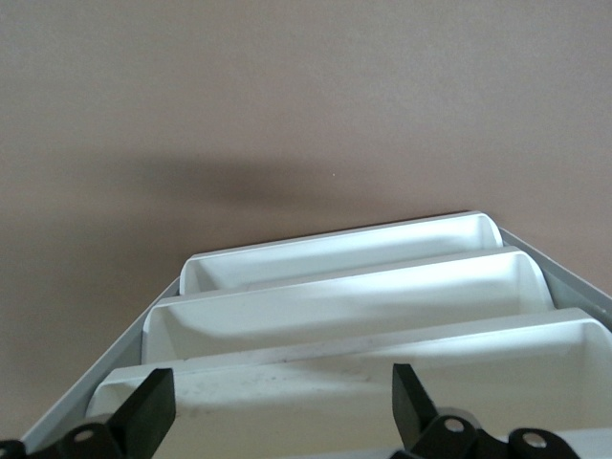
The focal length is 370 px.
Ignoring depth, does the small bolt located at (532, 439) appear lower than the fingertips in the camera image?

yes

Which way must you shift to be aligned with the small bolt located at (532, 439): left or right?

right

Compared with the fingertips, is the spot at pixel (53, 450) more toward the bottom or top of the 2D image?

bottom

